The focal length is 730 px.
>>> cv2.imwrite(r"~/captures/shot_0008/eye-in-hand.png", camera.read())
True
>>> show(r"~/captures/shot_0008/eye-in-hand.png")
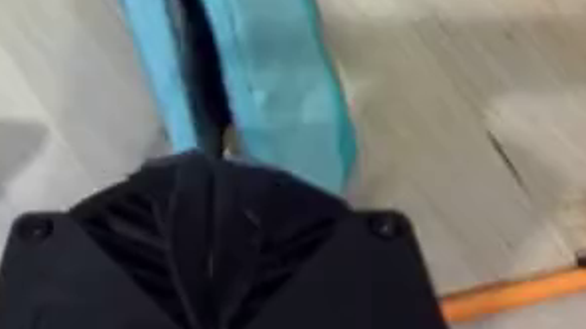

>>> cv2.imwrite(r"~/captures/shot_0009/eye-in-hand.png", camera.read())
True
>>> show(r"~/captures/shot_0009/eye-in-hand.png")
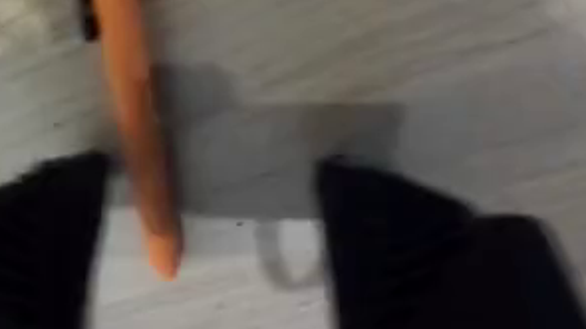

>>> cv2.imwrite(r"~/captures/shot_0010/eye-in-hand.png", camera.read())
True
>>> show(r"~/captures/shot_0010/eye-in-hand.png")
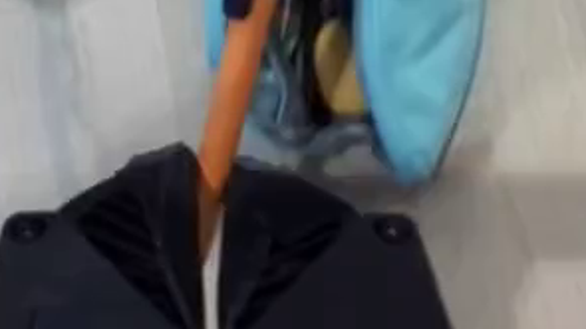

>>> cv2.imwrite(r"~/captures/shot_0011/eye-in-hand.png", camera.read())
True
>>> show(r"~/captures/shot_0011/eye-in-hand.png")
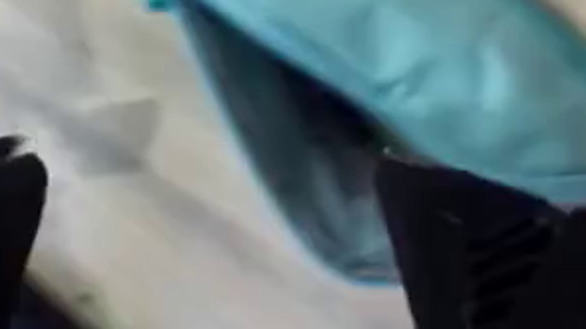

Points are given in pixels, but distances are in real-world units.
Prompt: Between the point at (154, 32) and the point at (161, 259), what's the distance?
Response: They're about 14.5 centimeters apart.

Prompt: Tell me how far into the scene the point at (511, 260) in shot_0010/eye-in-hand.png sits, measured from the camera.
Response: Somewhere near 32.7 centimeters.

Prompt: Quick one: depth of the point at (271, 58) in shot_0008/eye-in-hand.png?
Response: 29.7 centimeters, roughly.

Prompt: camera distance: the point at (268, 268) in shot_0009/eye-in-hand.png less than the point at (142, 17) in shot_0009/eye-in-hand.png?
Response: no

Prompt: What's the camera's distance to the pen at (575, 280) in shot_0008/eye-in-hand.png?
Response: 37.1 centimeters or so.

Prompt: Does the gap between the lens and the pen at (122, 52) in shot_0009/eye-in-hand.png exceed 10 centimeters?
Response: yes

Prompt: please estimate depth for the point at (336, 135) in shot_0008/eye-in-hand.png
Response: Around 30.7 centimeters.

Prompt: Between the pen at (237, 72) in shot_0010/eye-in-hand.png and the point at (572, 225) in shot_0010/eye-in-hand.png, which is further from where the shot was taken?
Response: The point at (572, 225) in shot_0010/eye-in-hand.png is further.

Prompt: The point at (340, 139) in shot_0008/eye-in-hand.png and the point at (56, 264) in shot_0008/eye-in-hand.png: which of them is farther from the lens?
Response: The point at (340, 139) in shot_0008/eye-in-hand.png lies farther out.

